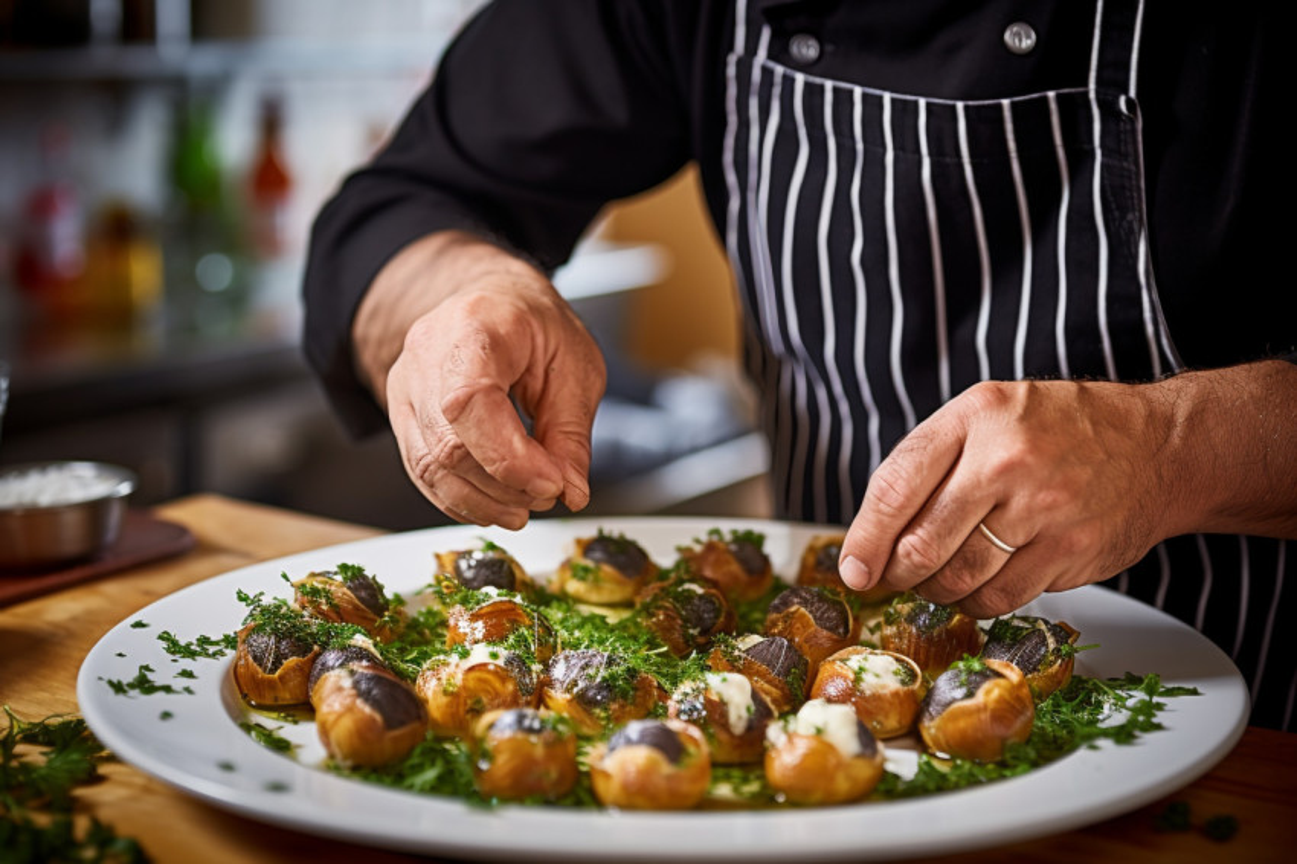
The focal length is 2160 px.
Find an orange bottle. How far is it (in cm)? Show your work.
Location: (270, 188)
Opposite edges: (269, 258), (270, 99)
Span in the image = sqrt((270 - 269)^2 + (258 - 99)^2) = 159 px
True span: about 24.0 cm
Distance = focal length * true span / span in the image = 2160 * 24.0 / 159 = 326.0 cm
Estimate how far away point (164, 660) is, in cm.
133.3
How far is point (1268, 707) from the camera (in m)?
1.650
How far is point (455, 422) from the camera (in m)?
1.427
